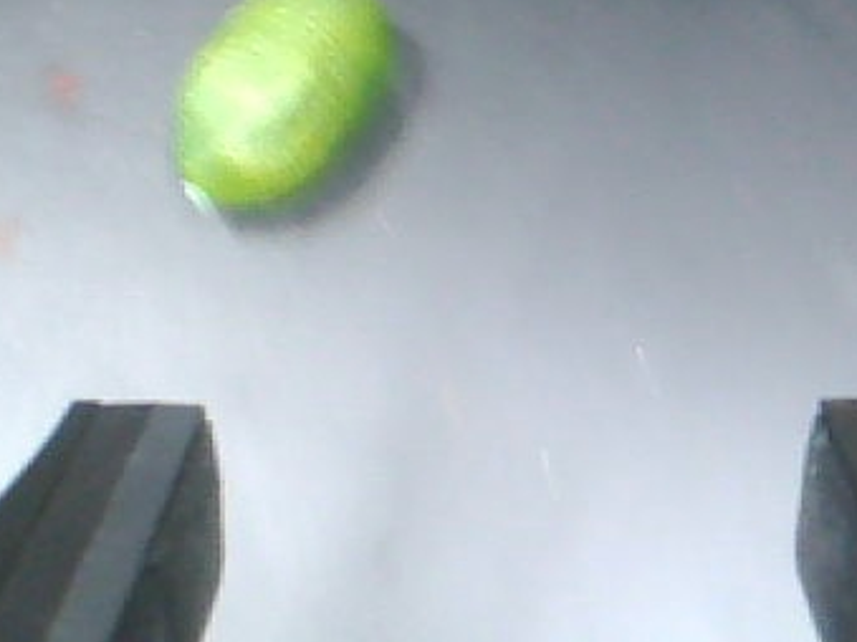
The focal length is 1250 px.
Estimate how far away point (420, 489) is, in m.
0.37
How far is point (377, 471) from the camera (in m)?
0.37
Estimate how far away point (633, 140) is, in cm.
41.4
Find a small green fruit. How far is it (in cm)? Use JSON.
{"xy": [289, 87], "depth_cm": 37.1}
